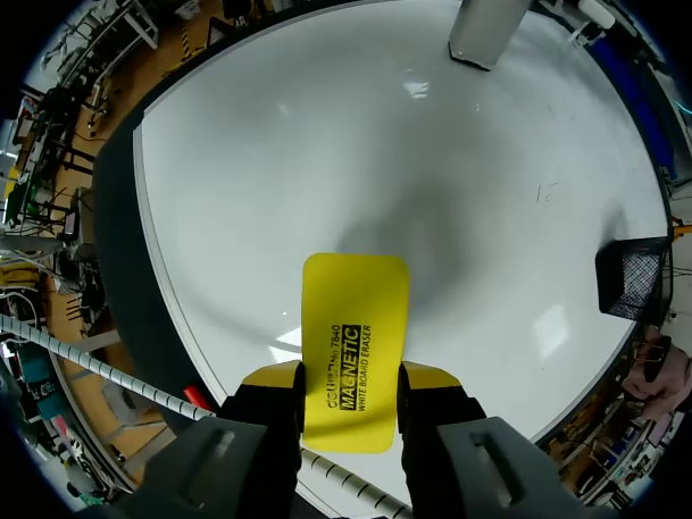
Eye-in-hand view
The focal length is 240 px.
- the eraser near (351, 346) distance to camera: 4.1 inches
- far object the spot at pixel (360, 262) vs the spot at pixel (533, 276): the spot at pixel (533, 276)
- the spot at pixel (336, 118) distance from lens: 6.6 inches
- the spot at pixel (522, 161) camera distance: 6.3 inches
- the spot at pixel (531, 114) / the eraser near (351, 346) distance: 10.9 inches
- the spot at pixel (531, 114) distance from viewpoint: 6.2 inches
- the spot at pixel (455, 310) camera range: 6.3 inches
